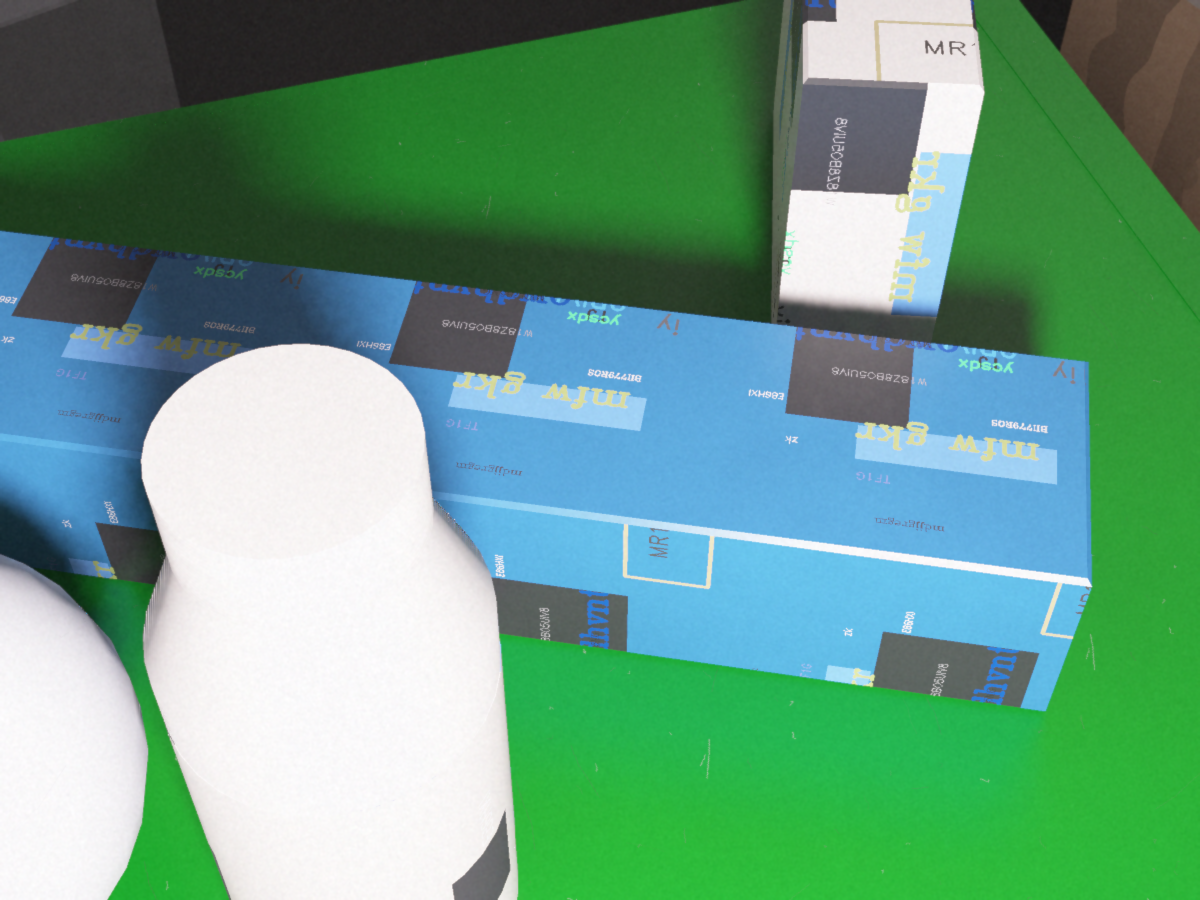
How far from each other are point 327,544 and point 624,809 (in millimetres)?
112

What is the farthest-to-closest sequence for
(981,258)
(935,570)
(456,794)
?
(981,258) > (935,570) > (456,794)

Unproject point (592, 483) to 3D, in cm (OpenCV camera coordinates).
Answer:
(-0.1, 0.5, 26.9)

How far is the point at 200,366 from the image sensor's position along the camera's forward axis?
0.28 metres

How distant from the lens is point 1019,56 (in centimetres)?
39.6

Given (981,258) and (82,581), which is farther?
(981,258)

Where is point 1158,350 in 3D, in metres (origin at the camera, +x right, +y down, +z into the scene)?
(0.109, -0.019, 0.338)

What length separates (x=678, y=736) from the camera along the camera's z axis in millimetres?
282

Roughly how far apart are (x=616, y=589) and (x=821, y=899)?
0.06 metres

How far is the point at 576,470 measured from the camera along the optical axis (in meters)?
0.27

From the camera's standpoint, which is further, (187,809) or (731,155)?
(731,155)

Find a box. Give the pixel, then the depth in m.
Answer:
(870,160), 0.290 m

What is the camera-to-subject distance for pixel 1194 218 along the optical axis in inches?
40.90

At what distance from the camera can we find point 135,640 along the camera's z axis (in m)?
0.29

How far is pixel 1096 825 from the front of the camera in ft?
0.89

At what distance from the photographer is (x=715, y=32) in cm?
40.3

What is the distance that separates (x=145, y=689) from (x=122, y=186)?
0.13 metres

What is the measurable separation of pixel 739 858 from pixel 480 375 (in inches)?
3.43
